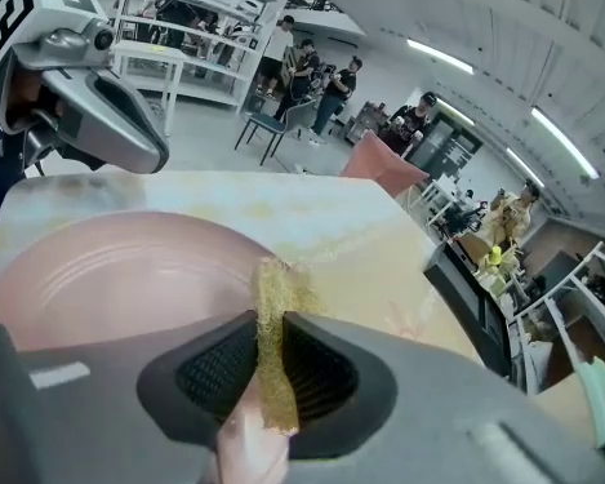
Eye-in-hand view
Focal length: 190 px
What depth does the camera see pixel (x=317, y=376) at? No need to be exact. around 8 centimetres
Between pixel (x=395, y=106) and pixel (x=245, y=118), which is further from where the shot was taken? pixel (x=395, y=106)
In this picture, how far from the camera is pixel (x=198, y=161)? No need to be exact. around 146 centimetres
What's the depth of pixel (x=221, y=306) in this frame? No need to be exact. around 15 centimetres
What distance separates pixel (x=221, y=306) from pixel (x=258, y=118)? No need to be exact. around 199 centimetres
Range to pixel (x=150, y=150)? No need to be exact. around 12 centimetres
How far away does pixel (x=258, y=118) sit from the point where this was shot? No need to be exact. around 164 centimetres
